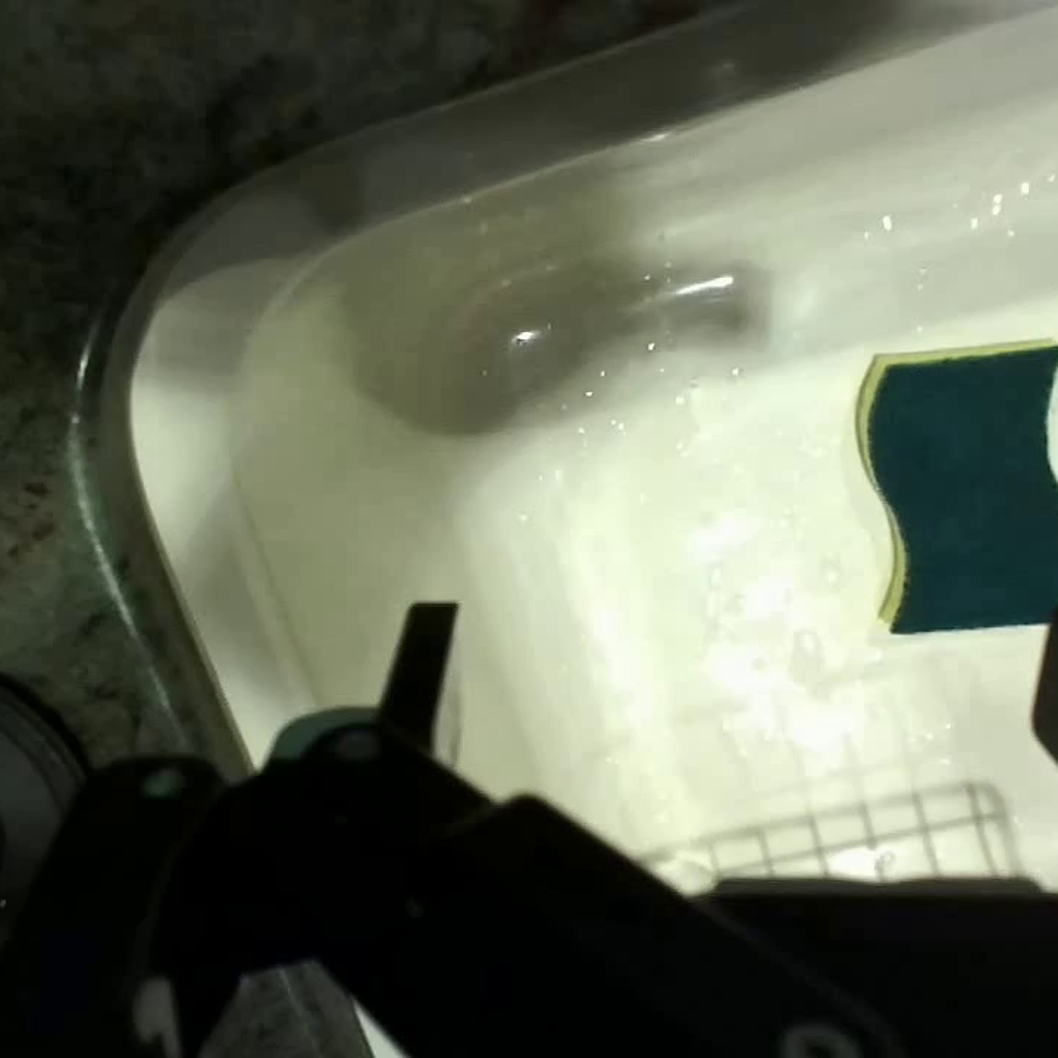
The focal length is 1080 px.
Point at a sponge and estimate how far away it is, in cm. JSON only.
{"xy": [974, 494], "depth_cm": 44.6}
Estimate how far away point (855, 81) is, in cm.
37.8
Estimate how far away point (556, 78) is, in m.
0.211
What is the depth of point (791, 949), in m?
0.088
